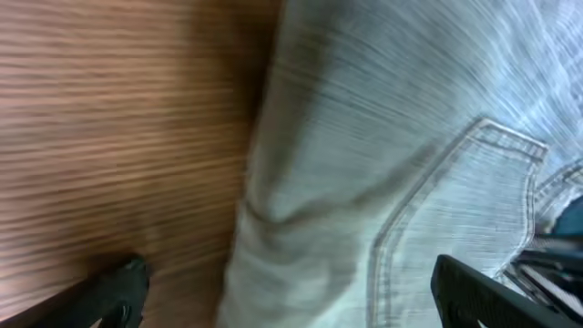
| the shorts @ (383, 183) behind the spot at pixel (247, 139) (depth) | 4.0 cm |
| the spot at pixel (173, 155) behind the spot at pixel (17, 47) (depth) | 2.6 cm |
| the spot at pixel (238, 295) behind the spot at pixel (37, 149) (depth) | 5.0 cm |
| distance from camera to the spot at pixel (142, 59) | 7.7 cm |
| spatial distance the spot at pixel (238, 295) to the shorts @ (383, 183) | 8.2 cm |
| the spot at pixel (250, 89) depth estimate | 9.5 cm |
